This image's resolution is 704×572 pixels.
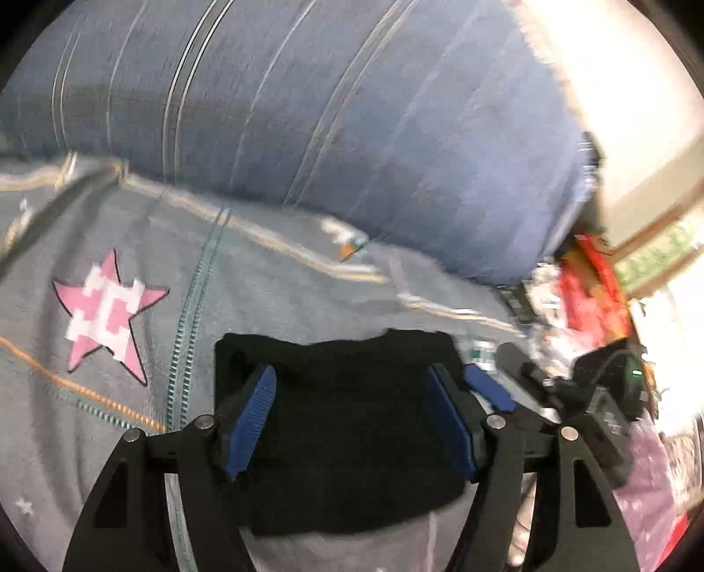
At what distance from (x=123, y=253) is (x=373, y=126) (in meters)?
0.27

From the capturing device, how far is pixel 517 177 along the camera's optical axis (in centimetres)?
34.5

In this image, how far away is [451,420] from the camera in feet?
0.24

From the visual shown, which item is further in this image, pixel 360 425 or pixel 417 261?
pixel 417 261

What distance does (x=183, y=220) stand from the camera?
231mm

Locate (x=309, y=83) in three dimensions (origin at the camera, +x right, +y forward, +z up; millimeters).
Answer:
(-37, 183, 186)

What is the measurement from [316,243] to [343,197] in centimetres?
6.3

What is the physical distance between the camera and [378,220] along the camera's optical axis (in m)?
0.33

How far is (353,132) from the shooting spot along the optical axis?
233 mm

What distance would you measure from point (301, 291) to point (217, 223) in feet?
0.38

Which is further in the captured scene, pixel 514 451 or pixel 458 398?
pixel 458 398

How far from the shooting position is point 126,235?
0.18 meters

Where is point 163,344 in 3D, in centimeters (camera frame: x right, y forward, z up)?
(-13.8, 16.1, -3.7)

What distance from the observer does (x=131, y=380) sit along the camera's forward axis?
132mm

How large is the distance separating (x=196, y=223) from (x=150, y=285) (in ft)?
0.29

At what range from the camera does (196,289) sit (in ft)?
0.66

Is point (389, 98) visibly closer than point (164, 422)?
No
